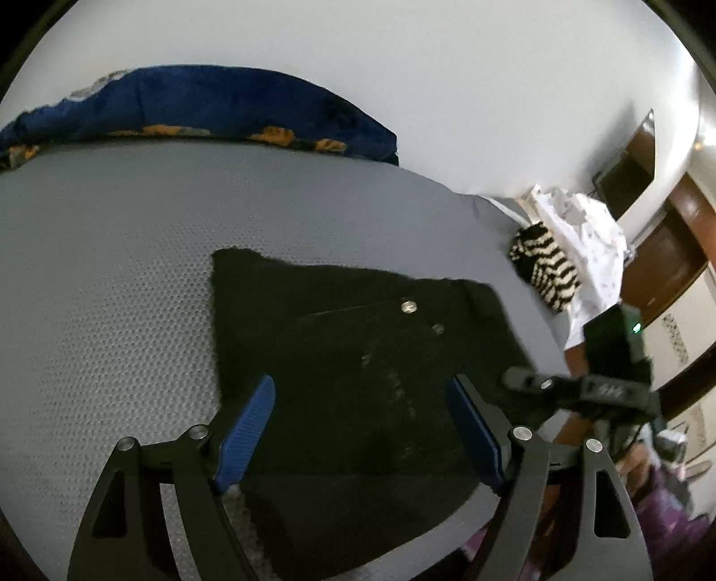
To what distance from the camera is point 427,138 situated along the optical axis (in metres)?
0.571

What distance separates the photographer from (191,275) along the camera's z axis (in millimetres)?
198

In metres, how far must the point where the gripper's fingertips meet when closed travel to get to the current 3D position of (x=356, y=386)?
0.060

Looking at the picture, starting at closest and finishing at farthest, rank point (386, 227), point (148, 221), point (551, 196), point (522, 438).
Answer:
1. point (522, 438)
2. point (148, 221)
3. point (386, 227)
4. point (551, 196)

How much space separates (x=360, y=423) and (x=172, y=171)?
34.6 cm

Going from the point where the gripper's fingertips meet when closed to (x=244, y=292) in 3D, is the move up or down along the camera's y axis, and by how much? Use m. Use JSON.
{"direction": "up", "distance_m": 0.042}

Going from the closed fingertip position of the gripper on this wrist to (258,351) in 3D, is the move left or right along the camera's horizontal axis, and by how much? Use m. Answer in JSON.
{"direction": "left", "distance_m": 0.068}

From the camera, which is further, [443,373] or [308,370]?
[443,373]

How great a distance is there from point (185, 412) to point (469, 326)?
245mm

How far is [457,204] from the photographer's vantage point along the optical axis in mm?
596

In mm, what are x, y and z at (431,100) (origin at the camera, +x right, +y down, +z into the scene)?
(162, -450, 482)

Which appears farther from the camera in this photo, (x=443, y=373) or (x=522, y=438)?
(x=443, y=373)

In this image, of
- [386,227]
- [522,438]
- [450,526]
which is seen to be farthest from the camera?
[386,227]

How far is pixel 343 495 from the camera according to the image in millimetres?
139

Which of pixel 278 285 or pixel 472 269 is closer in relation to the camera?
pixel 278 285

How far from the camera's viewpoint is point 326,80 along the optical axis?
1.268 feet

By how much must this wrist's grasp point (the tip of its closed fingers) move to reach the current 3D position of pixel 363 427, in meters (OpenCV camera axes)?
(0.003, 0.048, 0.039)

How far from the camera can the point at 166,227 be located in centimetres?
20.9

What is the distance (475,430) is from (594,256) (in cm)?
115.7

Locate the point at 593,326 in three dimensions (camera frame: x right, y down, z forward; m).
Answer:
(0.238, 0.026, 0.204)

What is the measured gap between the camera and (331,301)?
8.70 inches

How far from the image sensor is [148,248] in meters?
0.188

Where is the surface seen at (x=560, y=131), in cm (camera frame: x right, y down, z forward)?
(70.2, -59.5, 63.0)

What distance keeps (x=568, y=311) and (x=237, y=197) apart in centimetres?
94.2

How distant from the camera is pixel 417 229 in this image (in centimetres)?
41.4

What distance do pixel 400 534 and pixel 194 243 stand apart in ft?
0.925

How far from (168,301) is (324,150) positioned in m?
0.376
